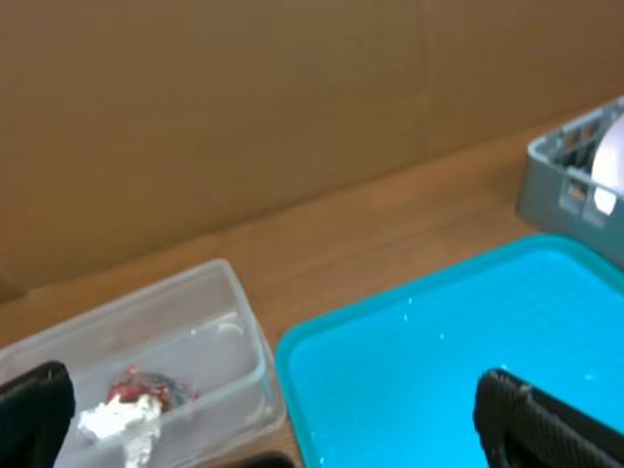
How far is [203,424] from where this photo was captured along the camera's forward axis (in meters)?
0.408

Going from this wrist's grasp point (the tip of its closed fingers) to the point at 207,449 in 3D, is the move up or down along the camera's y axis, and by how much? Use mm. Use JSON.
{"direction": "down", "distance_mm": 195}

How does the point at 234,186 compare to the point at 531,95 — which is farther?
the point at 531,95

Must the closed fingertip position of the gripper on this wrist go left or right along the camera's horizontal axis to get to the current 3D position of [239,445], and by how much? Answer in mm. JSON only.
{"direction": "left", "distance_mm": 69}

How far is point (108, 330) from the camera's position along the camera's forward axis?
0.519 meters

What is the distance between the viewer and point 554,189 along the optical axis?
561 millimetres

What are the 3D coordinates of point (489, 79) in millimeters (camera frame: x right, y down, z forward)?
(286, -250, 711)

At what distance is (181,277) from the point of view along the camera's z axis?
51.6cm

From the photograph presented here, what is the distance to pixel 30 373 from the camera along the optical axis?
7.8cm

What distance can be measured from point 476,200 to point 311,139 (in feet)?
0.901

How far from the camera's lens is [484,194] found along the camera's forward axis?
682 mm

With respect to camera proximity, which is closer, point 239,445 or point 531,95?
point 239,445

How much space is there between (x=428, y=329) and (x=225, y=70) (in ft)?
1.429

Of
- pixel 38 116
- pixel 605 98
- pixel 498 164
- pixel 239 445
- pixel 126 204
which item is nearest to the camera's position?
pixel 239 445

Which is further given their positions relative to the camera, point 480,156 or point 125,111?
point 480,156

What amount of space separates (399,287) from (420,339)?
0.074 m

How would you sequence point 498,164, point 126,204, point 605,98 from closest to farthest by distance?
point 126,204 → point 498,164 → point 605,98

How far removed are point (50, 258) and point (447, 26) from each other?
74.1cm

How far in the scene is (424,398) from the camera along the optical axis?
458 mm

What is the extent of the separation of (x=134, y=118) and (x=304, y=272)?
334 mm

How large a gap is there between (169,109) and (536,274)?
0.539 m

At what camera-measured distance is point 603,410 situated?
0.421m

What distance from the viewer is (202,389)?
0.504 m

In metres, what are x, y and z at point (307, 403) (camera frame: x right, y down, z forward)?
(-0.006, 0.191, 0.475)

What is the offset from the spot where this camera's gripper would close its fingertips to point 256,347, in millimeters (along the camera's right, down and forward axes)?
(-47, 81, 327)

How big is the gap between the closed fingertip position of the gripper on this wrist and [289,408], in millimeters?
399

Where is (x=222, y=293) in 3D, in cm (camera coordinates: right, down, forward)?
(-11.8, 7.7, 54.6)
